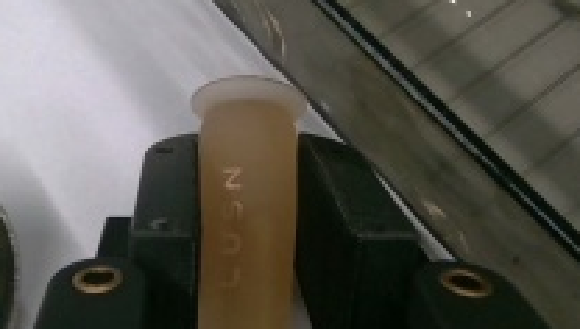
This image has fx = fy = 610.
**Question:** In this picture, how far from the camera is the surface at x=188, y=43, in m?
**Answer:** 0.135 metres

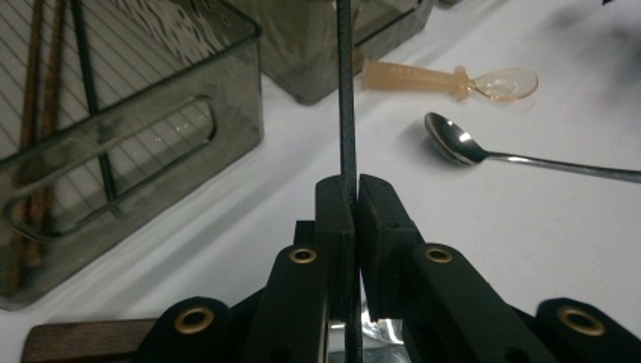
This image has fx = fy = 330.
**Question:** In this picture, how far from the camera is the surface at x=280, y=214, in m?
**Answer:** 0.185 metres

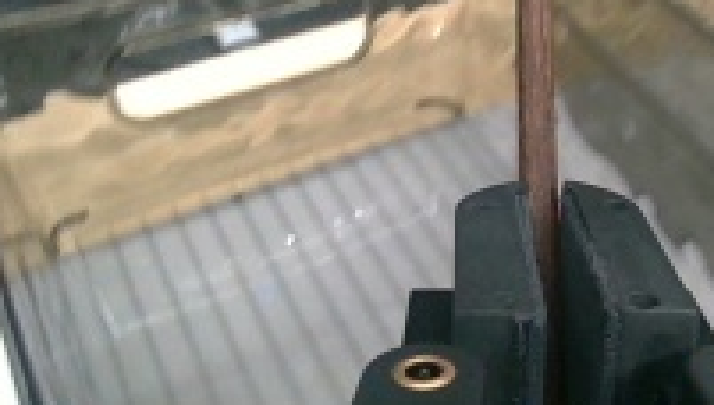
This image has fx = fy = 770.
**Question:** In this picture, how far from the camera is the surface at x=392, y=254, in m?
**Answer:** 0.251 metres

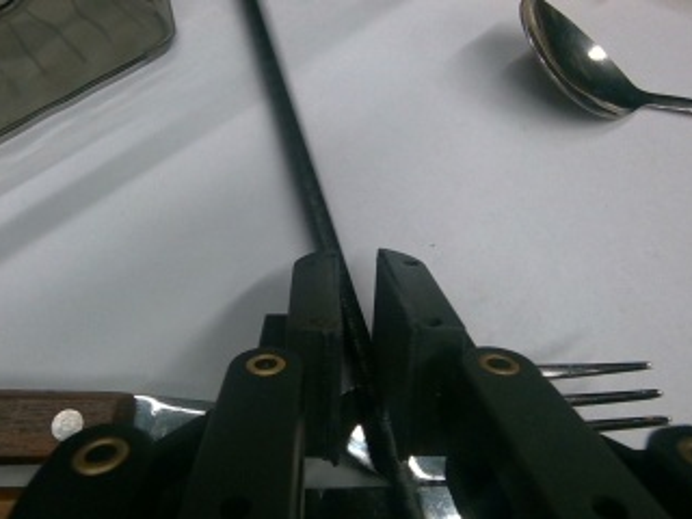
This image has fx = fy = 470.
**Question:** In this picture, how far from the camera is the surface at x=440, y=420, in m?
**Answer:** 0.075 metres

